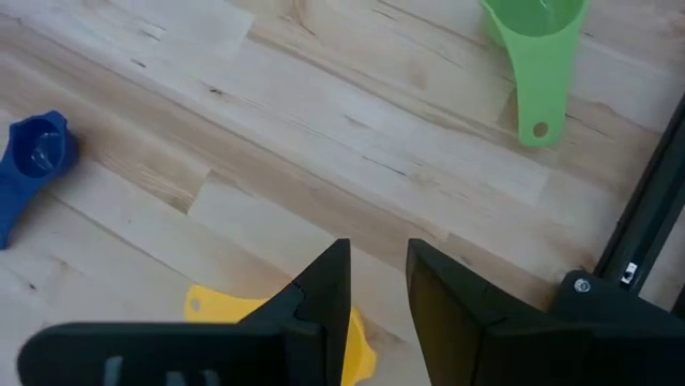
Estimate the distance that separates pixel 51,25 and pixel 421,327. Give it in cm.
about 41.4 centimetres
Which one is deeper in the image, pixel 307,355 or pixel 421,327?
pixel 421,327
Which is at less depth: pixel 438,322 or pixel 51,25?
pixel 438,322
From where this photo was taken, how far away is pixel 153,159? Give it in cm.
about 29.4 centimetres
